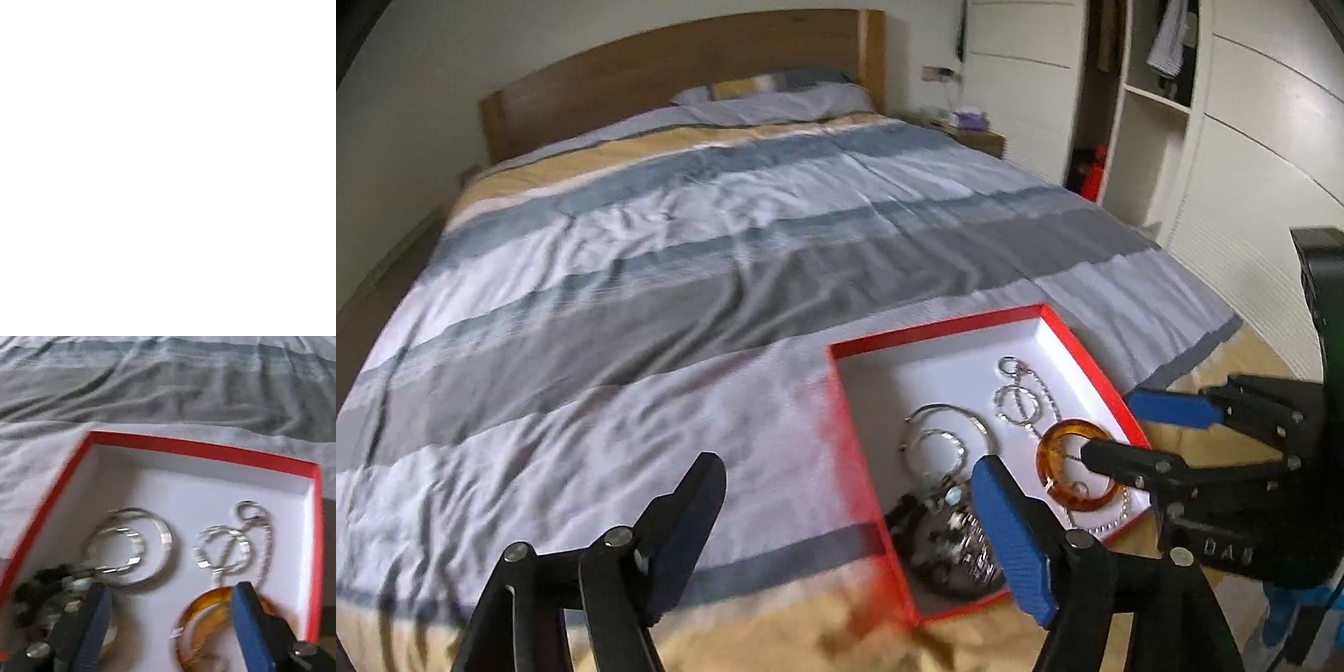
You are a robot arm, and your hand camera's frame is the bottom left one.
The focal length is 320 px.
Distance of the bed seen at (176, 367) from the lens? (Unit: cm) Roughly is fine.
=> 42 cm or so.
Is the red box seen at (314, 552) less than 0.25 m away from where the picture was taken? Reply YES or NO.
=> YES
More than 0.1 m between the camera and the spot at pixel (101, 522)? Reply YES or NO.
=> YES
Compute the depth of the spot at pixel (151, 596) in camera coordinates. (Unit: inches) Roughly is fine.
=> I'd say 8 in.
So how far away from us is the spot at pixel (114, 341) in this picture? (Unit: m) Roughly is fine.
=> It's about 0.51 m away.
